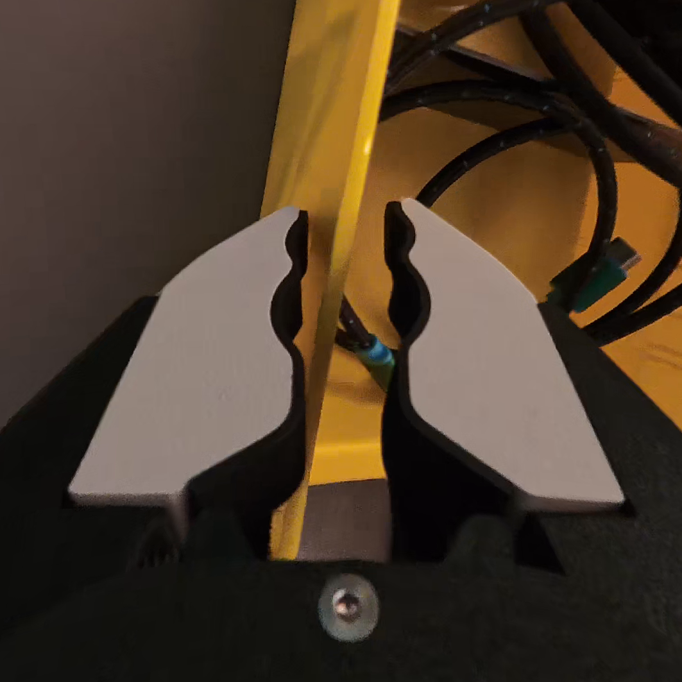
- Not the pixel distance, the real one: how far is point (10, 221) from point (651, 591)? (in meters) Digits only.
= 0.193
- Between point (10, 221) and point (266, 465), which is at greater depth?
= point (10, 221)
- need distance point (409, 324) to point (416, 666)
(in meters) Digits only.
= 0.063
